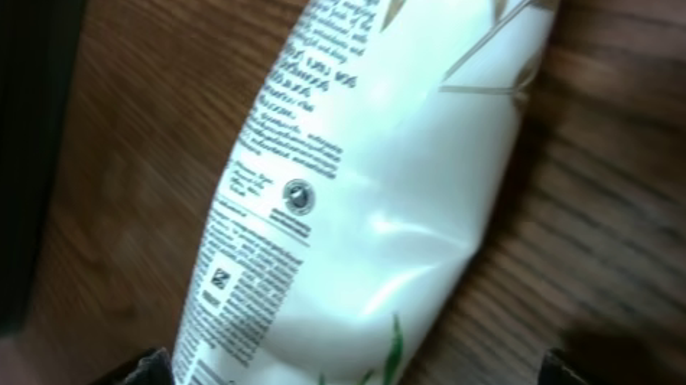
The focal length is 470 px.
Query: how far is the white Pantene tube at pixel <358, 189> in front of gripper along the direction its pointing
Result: ~1.8 cm.
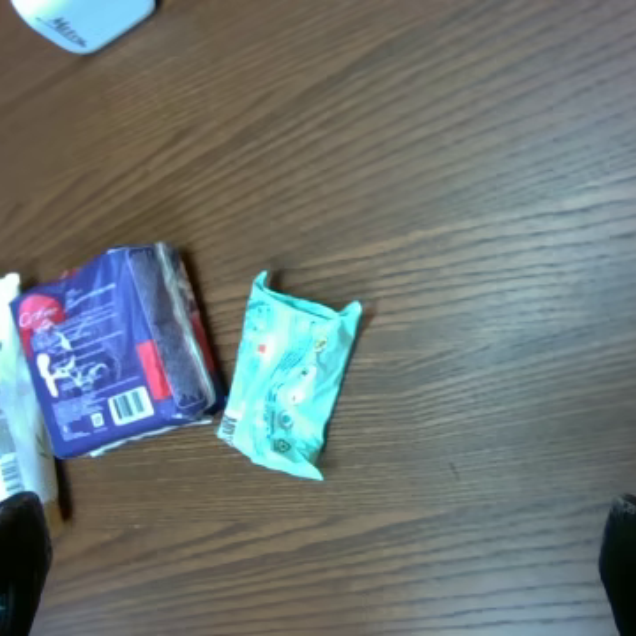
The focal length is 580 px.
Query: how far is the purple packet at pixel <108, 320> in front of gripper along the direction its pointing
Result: ~26.0 cm.
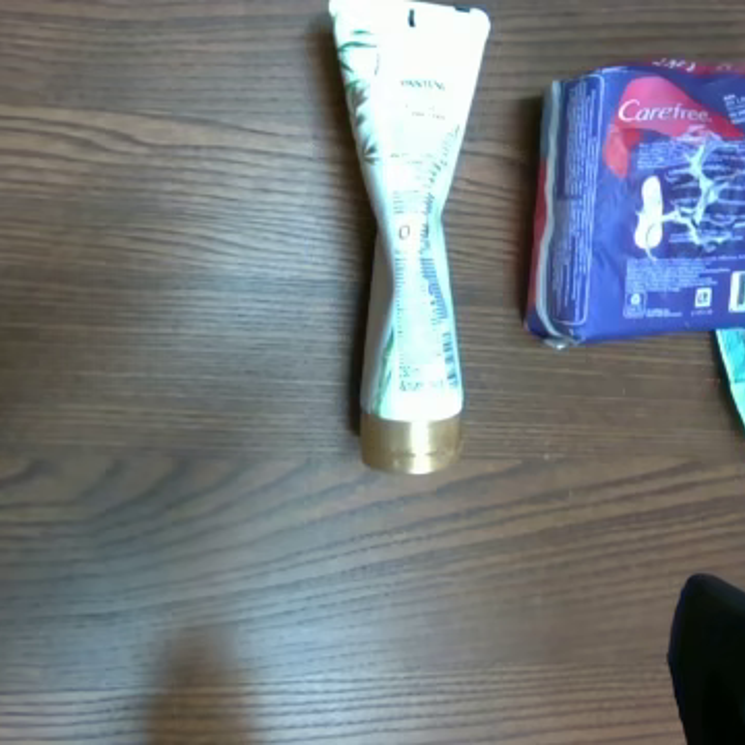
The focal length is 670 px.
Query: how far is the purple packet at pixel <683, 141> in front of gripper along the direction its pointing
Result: ~23.4 cm.
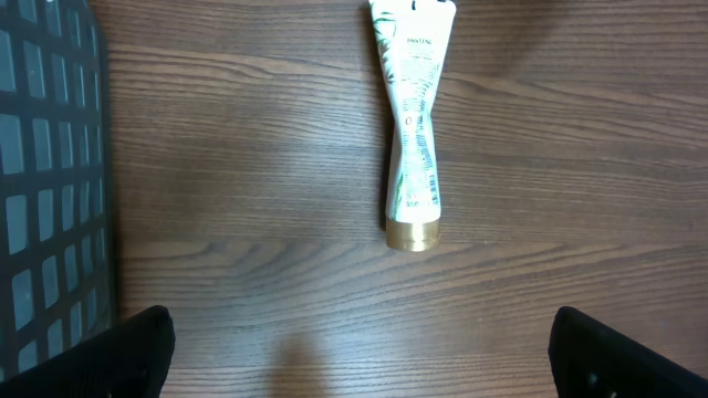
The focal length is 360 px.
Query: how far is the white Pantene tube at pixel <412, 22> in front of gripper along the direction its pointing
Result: ~24.5 cm.
